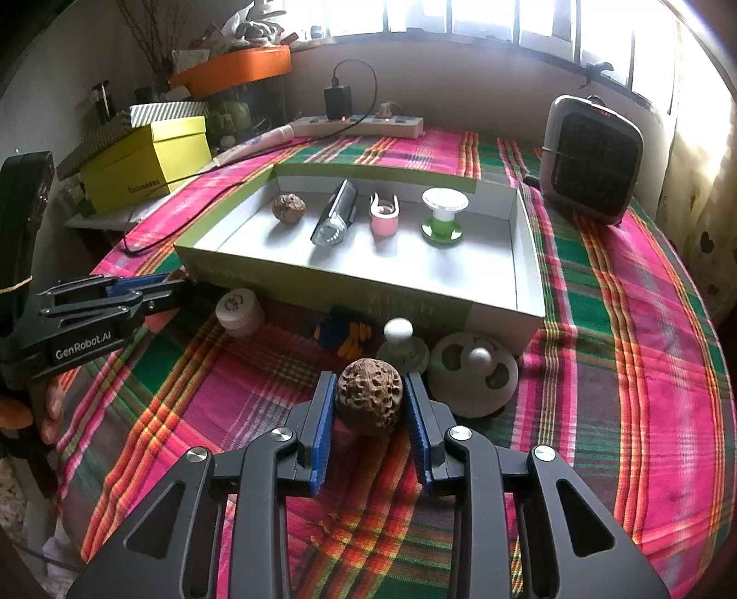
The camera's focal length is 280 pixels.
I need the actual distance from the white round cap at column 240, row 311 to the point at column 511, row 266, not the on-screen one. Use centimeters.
roughly 18.6cm

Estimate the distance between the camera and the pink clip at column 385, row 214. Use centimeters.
About 21.6cm from the camera.

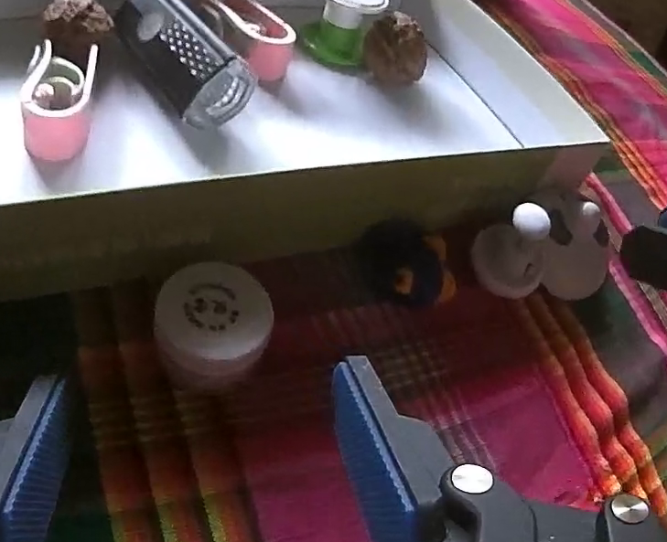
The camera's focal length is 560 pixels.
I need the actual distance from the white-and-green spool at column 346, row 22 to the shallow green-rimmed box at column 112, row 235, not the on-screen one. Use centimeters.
roughly 15.3cm

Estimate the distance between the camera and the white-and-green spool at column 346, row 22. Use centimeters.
About 22.3cm from the camera.

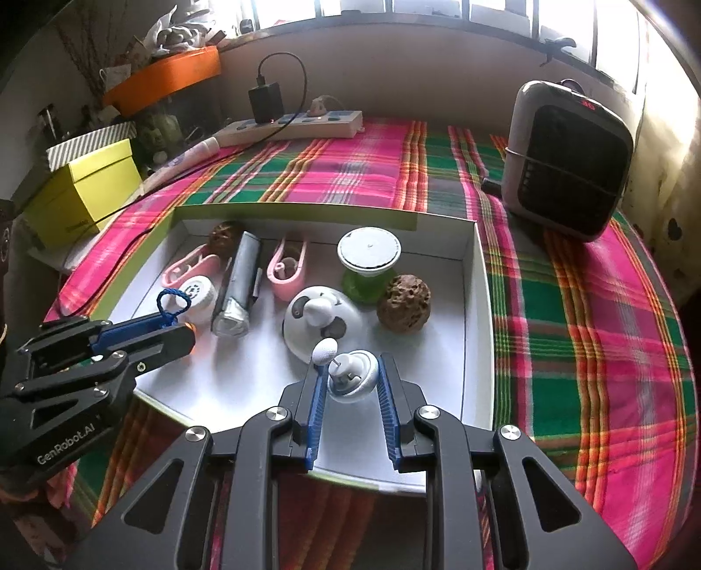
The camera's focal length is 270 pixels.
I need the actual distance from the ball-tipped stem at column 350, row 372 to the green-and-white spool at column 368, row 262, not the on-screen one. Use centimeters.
roughly 5.8cm

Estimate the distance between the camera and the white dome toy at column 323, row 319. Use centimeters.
About 13.0cm from the camera.

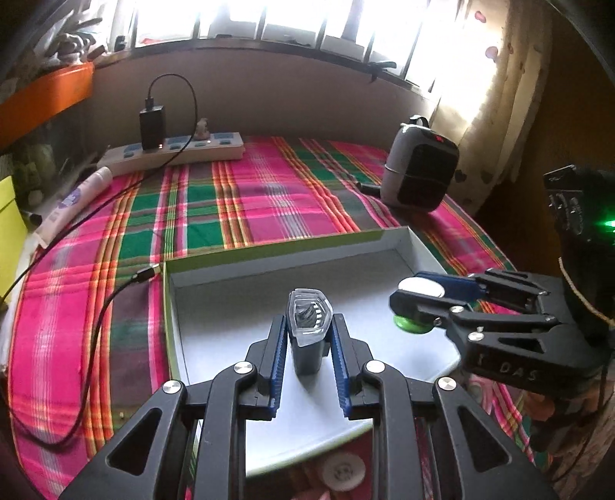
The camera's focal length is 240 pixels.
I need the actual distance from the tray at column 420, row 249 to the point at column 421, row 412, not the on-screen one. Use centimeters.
roughly 20.2cm

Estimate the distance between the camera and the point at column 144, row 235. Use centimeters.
About 20.4cm from the camera.

